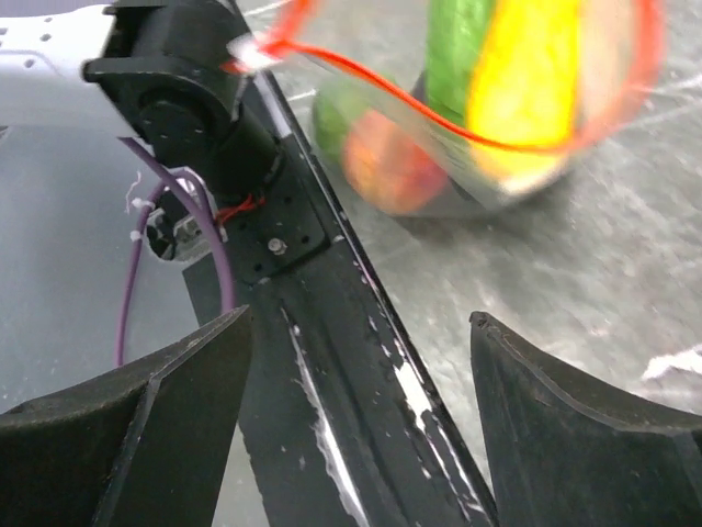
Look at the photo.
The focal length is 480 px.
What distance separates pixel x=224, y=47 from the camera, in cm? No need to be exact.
Around 28 cm
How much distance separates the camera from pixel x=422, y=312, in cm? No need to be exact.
Around 31 cm
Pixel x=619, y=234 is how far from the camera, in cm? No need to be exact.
Around 28 cm
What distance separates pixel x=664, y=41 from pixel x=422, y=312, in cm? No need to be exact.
Around 26 cm
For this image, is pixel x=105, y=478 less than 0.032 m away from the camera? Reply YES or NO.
NO
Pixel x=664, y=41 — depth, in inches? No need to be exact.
Around 13 in
